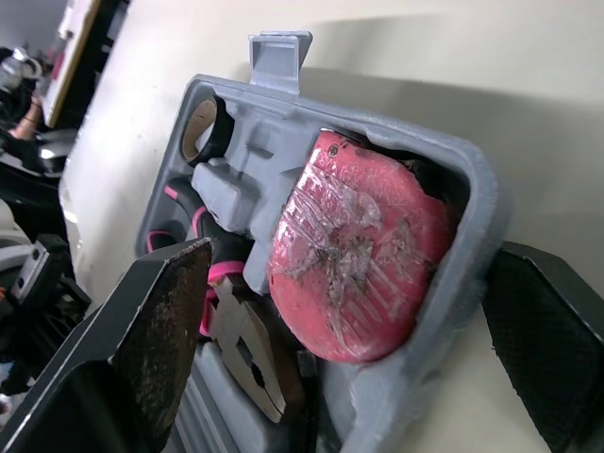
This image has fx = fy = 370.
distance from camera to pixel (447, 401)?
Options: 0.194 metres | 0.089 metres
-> 0.089 metres
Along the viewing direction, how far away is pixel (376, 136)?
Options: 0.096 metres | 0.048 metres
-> 0.096 metres
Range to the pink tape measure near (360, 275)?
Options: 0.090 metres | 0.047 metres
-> 0.090 metres
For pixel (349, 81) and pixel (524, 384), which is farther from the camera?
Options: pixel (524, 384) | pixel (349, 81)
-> pixel (349, 81)
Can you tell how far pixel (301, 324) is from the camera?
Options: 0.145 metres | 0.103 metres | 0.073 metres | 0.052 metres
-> 0.103 metres
